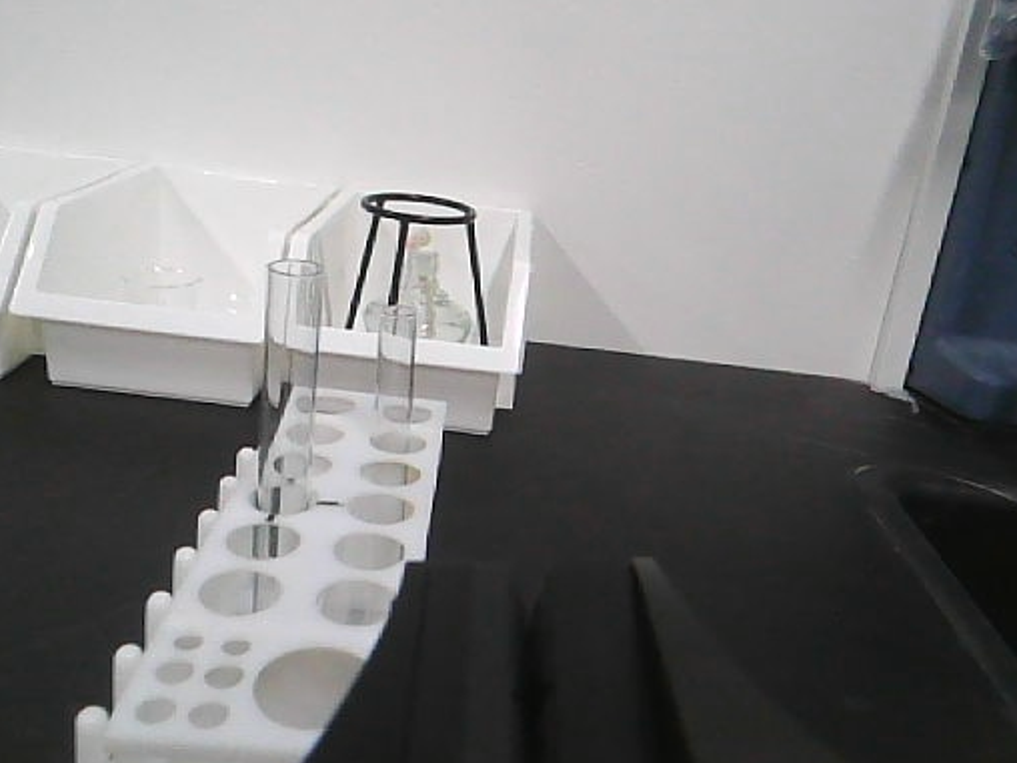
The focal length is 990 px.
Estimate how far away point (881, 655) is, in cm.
47.0
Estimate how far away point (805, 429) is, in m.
0.734
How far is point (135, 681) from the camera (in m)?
0.253
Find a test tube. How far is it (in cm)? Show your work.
Position in the image: (295, 281)
Edges: (282, 514), (295, 262)
Apparent span = sqrt((295 - 282)^2 + (514 - 262)^2) = 252 px
True span: about 8.5 cm
Distance from the camera = focal length * true span / apparent span = 990 * 8.5 / 252 = 33.4 cm
